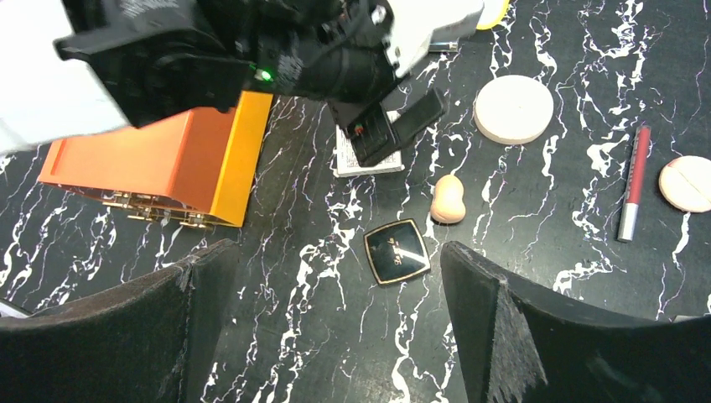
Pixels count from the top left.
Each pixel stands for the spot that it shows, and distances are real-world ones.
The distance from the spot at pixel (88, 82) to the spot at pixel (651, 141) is 513 millimeters.
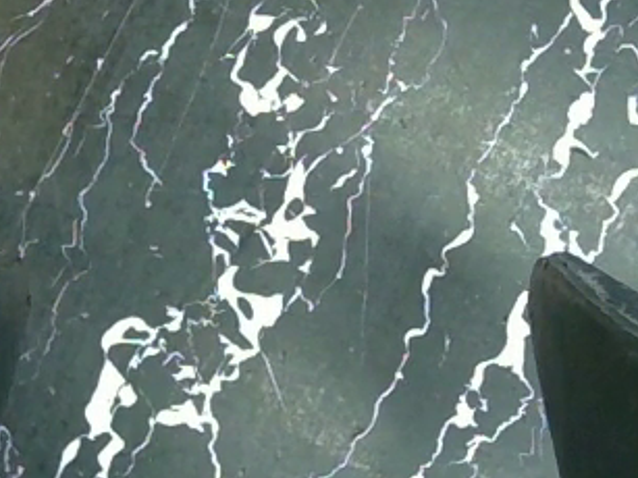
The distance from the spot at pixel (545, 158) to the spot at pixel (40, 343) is 212 millimeters.
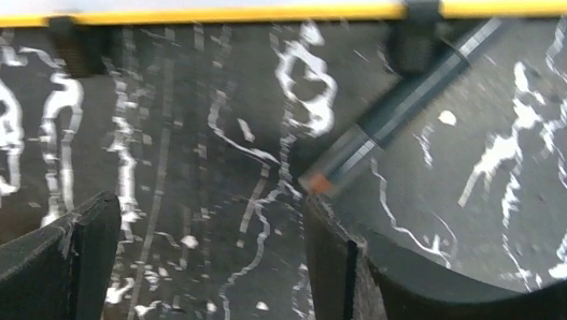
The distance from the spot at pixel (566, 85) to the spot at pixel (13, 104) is 267 millimeters.
